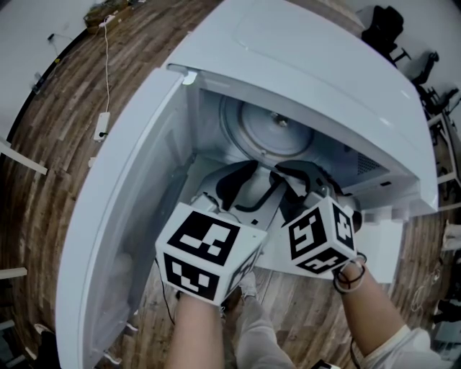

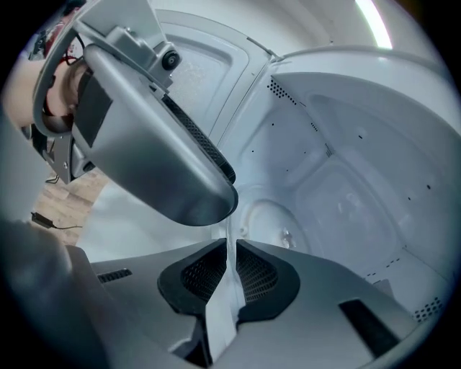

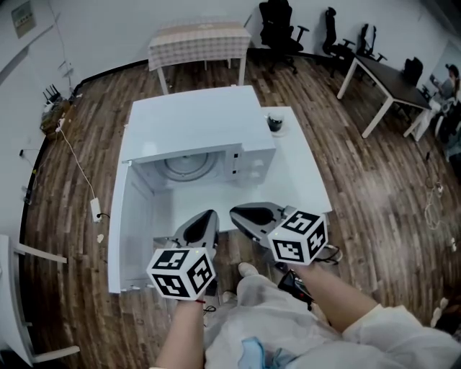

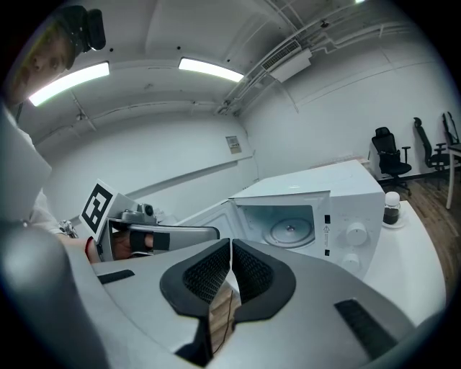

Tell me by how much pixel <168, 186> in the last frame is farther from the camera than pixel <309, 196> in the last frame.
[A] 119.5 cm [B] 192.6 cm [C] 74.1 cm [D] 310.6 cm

B

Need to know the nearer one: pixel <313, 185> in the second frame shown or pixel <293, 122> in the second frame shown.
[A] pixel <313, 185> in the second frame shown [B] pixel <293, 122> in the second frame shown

B

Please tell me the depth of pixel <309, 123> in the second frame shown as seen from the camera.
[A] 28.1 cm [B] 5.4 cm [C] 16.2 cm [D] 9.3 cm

C

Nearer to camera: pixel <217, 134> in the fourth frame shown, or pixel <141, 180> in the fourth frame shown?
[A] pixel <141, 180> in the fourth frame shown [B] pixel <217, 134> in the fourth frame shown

A

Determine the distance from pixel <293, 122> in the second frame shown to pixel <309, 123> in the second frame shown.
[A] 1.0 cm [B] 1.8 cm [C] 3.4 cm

C

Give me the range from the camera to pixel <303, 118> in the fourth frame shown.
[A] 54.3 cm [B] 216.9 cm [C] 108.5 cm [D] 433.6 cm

B

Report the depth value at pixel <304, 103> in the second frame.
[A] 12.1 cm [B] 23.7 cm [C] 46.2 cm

A

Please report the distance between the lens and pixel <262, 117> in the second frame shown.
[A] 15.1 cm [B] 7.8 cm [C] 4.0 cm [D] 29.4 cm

A

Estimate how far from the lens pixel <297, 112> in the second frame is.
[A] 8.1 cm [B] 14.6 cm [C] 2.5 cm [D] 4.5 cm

B

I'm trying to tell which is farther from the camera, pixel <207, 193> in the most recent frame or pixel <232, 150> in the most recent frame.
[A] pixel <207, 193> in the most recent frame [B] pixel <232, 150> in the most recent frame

B

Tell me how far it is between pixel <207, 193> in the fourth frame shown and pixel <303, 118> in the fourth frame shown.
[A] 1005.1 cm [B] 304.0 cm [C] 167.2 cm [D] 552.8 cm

B

